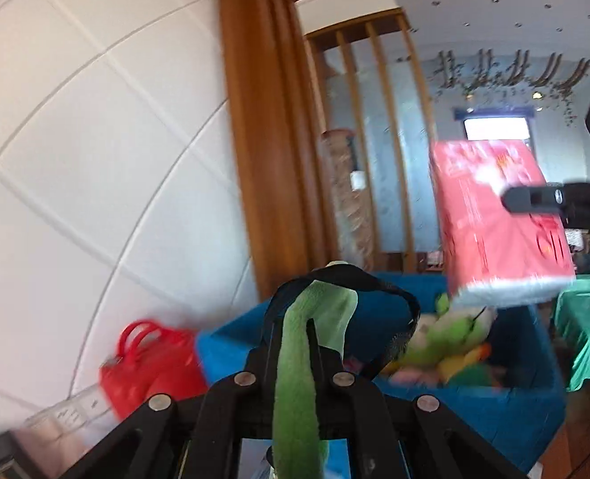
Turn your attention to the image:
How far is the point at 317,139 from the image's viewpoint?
1.13 metres

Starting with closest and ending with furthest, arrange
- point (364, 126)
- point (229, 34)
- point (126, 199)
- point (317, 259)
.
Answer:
point (126, 199), point (229, 34), point (317, 259), point (364, 126)

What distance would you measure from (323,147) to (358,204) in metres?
0.37

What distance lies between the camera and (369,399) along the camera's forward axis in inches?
2.81

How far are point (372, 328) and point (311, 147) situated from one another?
29.61 inches

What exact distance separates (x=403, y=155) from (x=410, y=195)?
0.786ft

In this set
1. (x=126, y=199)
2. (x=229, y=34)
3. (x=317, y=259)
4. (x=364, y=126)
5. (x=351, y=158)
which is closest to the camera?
(x=126, y=199)

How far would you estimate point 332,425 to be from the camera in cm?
6.8

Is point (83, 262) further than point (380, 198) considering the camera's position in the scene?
No

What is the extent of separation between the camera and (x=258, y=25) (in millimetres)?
815

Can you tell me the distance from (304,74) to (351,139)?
1.484 ft

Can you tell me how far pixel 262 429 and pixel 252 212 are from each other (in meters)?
0.81

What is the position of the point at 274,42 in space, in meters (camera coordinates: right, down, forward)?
(-0.076, -0.801, 0.900)

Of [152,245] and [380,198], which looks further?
[380,198]

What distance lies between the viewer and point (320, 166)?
1.15 meters

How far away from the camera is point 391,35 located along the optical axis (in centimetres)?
134.0

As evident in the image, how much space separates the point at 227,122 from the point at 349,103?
99.4cm

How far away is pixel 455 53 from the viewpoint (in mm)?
2171

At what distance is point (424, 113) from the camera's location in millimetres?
1344

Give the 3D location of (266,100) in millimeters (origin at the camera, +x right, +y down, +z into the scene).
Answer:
(-100, -494, 882)

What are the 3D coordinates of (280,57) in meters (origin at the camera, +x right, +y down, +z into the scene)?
(-0.055, -0.738, 0.931)

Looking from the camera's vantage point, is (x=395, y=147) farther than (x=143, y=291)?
Yes

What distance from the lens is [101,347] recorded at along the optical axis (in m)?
0.50
